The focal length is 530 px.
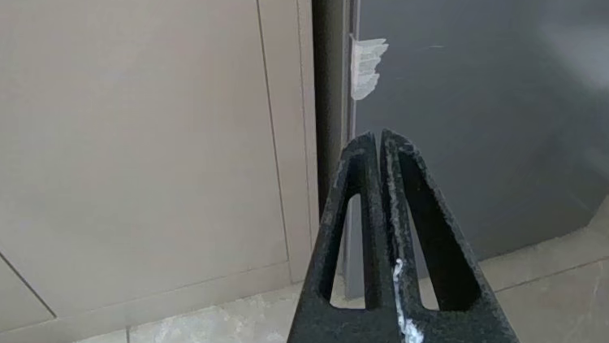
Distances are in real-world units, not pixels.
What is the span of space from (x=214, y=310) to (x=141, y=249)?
0.296 m

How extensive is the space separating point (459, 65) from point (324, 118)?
0.243m

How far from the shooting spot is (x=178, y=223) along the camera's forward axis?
3.081 ft

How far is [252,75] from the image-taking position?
2.454 ft

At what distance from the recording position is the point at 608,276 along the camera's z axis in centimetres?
119.1

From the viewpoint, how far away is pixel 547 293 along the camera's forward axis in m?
1.174

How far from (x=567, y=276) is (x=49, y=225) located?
3.513 feet

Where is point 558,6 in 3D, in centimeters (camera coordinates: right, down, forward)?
(33.7, -21.9, 69.2)

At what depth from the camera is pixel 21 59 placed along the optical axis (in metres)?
0.629

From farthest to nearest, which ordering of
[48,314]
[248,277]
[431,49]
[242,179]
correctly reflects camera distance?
[248,277], [48,314], [242,179], [431,49]

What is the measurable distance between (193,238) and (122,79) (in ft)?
1.256

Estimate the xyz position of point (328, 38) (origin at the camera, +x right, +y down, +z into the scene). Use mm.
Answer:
(33, -184, 741)

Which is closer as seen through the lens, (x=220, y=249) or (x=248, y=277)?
(x=220, y=249)

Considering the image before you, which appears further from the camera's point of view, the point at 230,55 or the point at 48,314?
the point at 48,314

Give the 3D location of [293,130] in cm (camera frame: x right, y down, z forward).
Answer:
(-1.8, -6.5, 85.6)

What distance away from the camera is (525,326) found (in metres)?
1.119

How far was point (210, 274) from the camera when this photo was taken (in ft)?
3.586

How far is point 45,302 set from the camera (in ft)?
3.272

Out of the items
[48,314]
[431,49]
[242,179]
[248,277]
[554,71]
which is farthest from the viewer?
[248,277]

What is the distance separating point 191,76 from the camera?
0.718 m

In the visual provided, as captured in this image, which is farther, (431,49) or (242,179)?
(242,179)

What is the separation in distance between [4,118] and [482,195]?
794 mm

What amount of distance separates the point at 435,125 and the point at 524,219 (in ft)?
1.543
